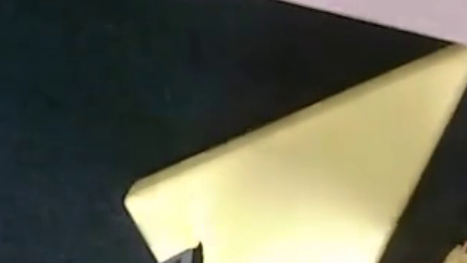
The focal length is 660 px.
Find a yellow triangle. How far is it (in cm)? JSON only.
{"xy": [295, 205], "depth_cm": 12.2}
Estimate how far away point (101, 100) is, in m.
0.122
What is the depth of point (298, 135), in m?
0.118
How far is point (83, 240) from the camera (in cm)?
13.4
